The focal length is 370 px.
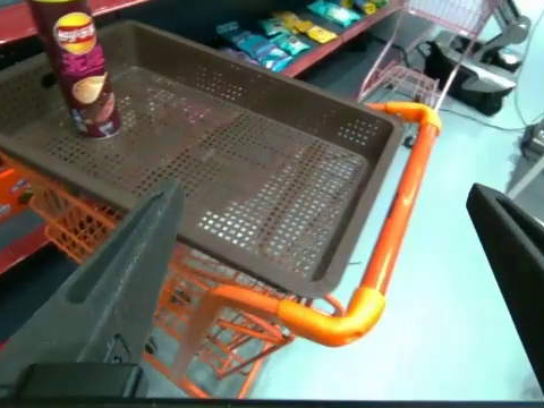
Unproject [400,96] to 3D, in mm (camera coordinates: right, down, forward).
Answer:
(730, -608, 2070)

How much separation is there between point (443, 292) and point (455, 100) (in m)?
1.336

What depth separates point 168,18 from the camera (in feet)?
3.720

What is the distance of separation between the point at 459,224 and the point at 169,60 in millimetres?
1390

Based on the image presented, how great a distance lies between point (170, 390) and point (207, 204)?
743mm

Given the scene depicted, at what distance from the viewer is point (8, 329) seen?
1.016m

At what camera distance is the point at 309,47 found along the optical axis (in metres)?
1.344

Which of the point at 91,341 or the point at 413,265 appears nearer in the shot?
the point at 91,341

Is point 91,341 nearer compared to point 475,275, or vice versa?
point 91,341

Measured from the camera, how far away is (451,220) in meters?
1.594

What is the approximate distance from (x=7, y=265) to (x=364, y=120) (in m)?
0.739

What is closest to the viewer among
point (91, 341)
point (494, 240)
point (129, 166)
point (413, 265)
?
point (91, 341)

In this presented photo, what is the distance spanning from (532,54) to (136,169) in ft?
10.558

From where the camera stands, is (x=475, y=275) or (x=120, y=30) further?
(x=475, y=275)

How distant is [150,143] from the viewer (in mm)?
604

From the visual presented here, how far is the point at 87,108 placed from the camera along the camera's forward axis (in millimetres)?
550

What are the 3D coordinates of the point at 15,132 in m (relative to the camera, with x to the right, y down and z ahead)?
(-0.377, -0.106, 0.580)

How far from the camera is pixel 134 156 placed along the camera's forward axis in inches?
22.95

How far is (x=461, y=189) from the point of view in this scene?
1.713 meters

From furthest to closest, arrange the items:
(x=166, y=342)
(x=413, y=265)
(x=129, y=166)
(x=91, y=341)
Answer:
(x=413, y=265)
(x=166, y=342)
(x=129, y=166)
(x=91, y=341)

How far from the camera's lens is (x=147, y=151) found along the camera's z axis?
593mm

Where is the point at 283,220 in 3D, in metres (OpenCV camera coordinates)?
(0.018, 0.024, 0.539)

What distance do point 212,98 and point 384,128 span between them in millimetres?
314
